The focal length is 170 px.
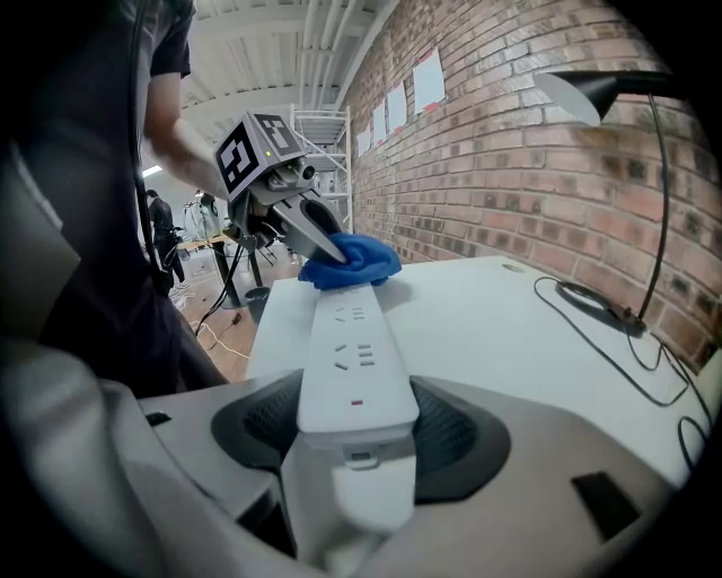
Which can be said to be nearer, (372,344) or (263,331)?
(372,344)

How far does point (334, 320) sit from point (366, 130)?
1.631 metres

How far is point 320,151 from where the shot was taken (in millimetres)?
1461

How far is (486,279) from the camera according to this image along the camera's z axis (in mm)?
274

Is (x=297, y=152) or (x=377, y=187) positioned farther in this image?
(x=377, y=187)

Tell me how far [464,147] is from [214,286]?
2.865 m

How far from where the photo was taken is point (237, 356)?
3.206 feet

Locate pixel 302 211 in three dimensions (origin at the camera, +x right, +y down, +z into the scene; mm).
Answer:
(-61, -81, 171)

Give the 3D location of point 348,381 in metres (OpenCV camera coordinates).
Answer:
(-0.007, 0.057, 0.095)

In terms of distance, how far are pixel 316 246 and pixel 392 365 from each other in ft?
0.428

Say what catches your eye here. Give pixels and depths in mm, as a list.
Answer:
- cloth [351,263]: 188 mm
- strip [351,362]: 105 mm

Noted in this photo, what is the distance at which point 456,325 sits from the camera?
0.554ft

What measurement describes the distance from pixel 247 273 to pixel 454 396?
9.421 ft

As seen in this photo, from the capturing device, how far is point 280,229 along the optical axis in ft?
0.552

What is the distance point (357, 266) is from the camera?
186mm

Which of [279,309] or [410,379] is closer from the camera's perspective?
[410,379]

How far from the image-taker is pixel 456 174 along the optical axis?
51.6 cm

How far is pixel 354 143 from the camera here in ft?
4.609
